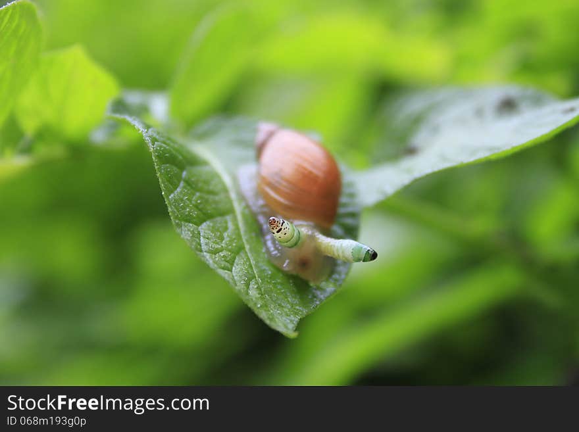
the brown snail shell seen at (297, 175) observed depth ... 92 mm
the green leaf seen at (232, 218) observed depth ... 88 mm
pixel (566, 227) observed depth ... 118 mm
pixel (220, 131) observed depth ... 105 mm
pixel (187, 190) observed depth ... 85 mm
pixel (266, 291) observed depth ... 81 mm
